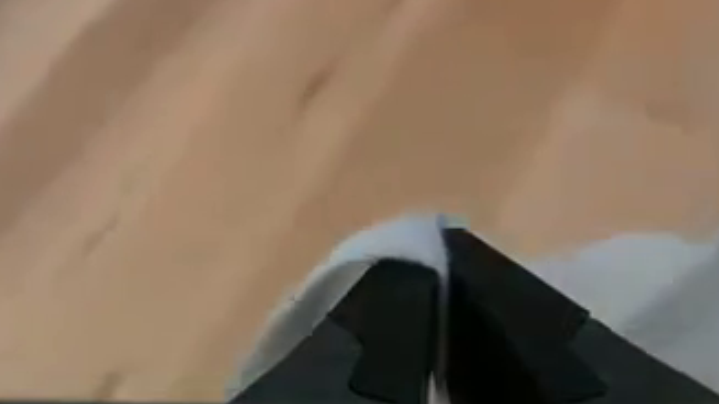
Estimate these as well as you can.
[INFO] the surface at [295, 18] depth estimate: 19.5 cm
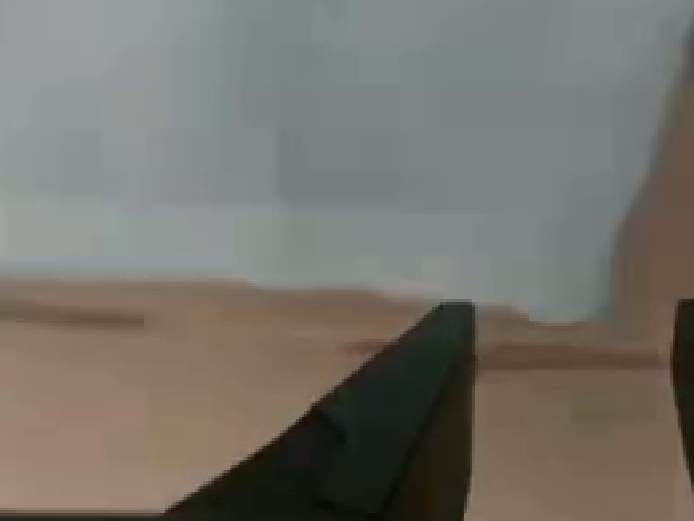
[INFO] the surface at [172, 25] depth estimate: 10.8 cm
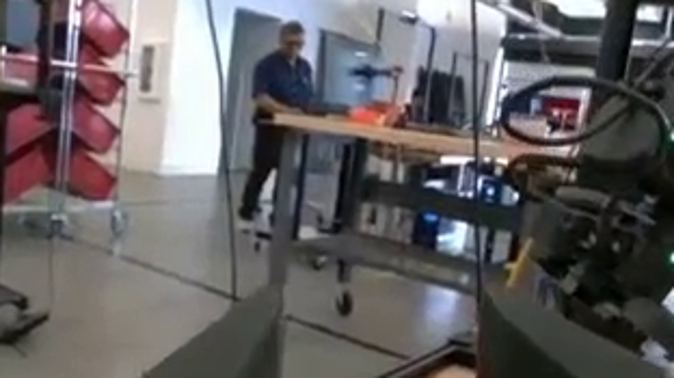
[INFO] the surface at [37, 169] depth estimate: 427.0 cm
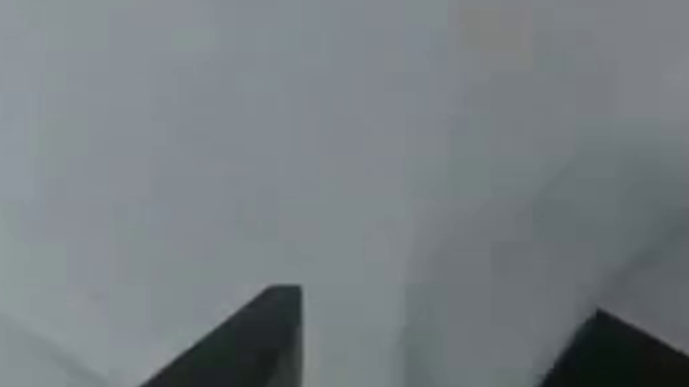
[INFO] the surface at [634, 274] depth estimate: 12.3 cm
